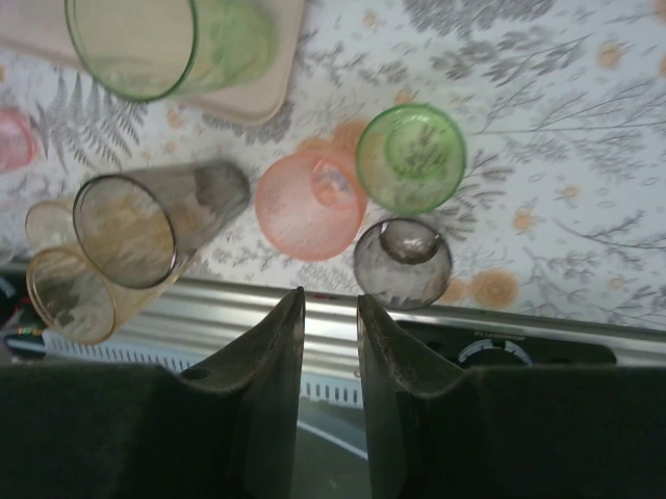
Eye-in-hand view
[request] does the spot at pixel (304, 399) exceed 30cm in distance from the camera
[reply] Yes.
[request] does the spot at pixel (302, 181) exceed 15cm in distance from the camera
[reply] Yes.
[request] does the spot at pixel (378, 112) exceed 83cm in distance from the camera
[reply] No.
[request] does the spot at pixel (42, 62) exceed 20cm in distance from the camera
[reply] Yes.
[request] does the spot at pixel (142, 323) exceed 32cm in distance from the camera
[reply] Yes.
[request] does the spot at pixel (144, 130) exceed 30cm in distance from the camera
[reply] Yes.
